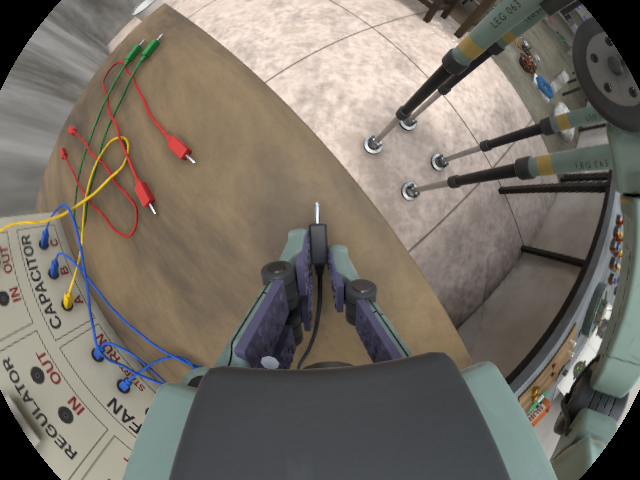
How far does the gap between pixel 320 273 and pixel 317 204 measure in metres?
0.047

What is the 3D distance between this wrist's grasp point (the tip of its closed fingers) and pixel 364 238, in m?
0.067

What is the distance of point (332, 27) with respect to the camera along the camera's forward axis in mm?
852

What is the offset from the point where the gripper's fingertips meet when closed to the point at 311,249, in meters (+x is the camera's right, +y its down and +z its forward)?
(-0.006, -0.013, 0.009)

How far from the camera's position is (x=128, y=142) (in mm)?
160

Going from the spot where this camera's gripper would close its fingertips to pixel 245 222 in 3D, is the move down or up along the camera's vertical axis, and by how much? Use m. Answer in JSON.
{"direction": "up", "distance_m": 0.034}

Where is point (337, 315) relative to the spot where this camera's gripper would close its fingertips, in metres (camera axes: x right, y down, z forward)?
(0.016, 0.052, 0.060)

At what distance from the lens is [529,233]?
3.453ft

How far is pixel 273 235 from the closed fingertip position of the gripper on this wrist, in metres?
0.067

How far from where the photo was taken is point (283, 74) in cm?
90.4

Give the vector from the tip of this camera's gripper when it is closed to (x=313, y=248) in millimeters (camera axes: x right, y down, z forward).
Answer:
(-4, -13, 8)

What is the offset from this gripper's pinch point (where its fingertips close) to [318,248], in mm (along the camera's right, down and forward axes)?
(-1, -13, 9)

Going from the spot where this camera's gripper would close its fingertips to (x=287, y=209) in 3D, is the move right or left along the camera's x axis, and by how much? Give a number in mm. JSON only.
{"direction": "left", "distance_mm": 28}

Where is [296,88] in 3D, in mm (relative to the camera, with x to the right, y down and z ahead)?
(-124, -797, 920)

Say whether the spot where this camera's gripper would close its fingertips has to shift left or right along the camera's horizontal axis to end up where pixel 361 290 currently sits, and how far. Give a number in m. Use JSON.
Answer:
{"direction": "right", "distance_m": 0.019}

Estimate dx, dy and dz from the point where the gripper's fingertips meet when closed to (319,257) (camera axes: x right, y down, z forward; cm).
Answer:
(0.0, -0.7, 0.9)

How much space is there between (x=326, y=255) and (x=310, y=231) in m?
0.019

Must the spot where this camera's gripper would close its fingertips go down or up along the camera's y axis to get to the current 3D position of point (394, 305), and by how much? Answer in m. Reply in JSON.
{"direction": "down", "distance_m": 0.045}

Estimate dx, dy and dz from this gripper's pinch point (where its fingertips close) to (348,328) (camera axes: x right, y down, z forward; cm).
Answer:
(2.8, 6.7, 6.3)
